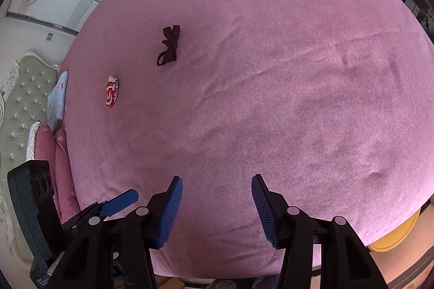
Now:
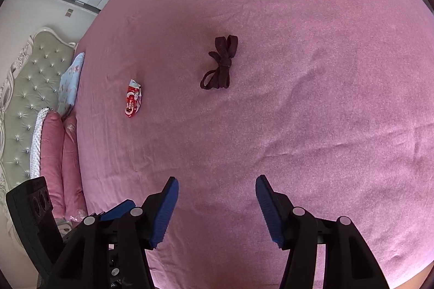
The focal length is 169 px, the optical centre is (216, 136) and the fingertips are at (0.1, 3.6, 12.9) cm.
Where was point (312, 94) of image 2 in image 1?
[232, 46]
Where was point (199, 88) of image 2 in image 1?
[156, 67]
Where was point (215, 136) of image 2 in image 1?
[170, 96]
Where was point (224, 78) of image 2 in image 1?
[171, 54]
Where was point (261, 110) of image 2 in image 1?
[198, 68]
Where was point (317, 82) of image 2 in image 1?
[236, 37]
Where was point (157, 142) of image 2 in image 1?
[131, 117]
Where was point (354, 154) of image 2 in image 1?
[275, 76]
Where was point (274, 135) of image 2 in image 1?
[208, 81]
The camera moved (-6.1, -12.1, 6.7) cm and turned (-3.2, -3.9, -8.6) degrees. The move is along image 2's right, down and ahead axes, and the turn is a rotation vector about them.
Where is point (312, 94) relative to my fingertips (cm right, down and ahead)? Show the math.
Match in image 1: (232, 46)
Lens distortion: too large to triangulate
Depth by eye ≈ 20.9 cm
Right of the camera ≈ 13.8 cm
Down from the camera ≈ -6.0 cm
From the fingertips = (right, down, depth) − fingertips = (13.8, -6.0, 20.9) − (0.1, 3.6, 12.9) = (13.7, -9.6, 8.0) cm
Between the fingers? no
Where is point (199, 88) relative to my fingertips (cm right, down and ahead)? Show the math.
Match in image 1: (156, 67)
Lens distortion: too large to triangulate
Depth by eye ≈ 30.8 cm
Right of the camera ≈ -3.3 cm
Down from the camera ≈ -9.1 cm
From the fingertips = (right, down, depth) − fingertips = (-3.3, -9.1, 30.8) − (0.1, 3.6, 12.9) = (-3.4, -12.7, 17.9) cm
Between the fingers? no
